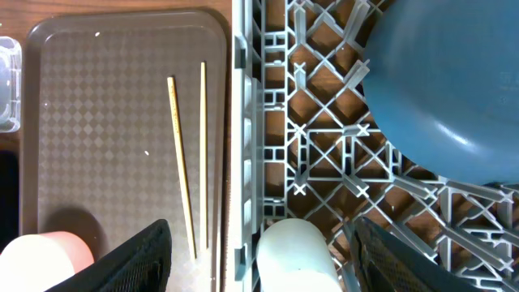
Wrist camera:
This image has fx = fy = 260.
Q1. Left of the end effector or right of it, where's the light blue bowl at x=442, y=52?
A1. From what I can see, right.

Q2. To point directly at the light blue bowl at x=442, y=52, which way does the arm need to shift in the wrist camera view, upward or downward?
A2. Shift up, then it points at the light blue bowl at x=442, y=52.

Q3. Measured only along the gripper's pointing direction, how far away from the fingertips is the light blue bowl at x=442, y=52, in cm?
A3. 14.0 centimeters.

